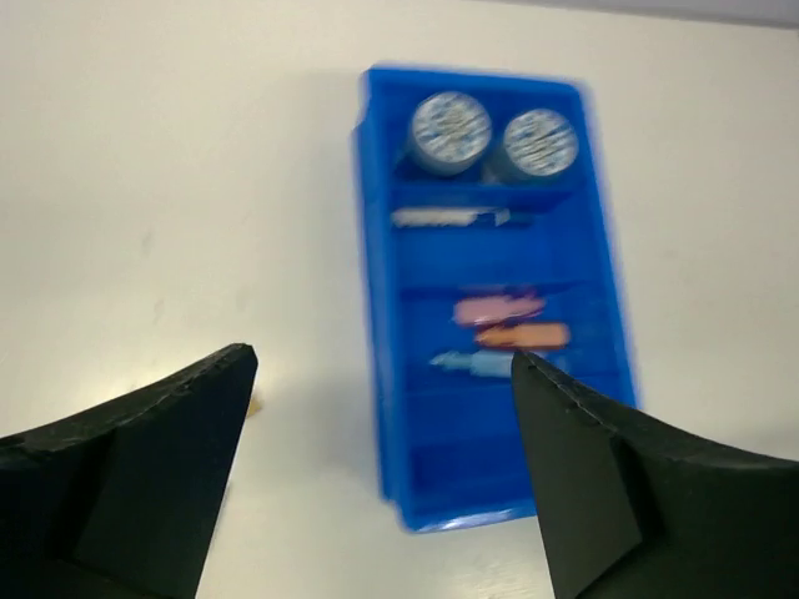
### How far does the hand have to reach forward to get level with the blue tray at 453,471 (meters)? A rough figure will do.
0.07m

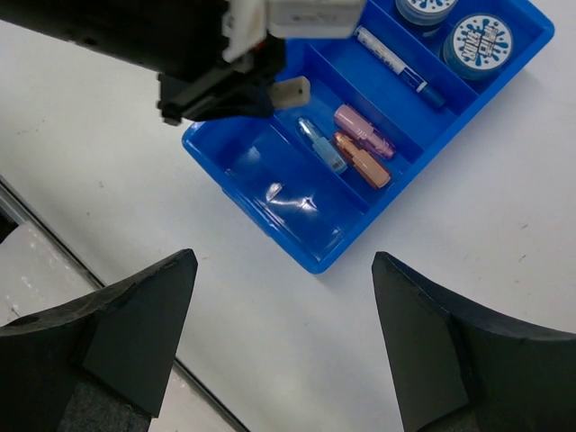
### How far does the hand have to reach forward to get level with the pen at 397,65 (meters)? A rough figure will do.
0.32m

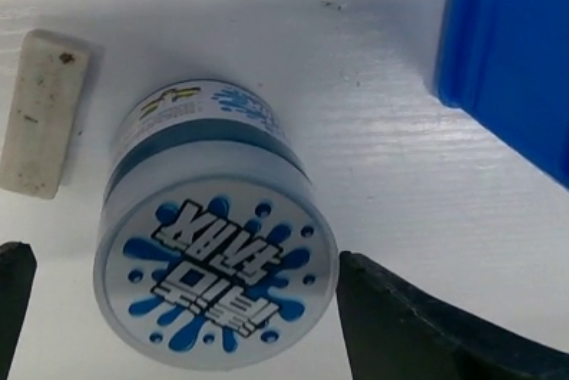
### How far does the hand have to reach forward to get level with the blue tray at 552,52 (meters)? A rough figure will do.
0.03m

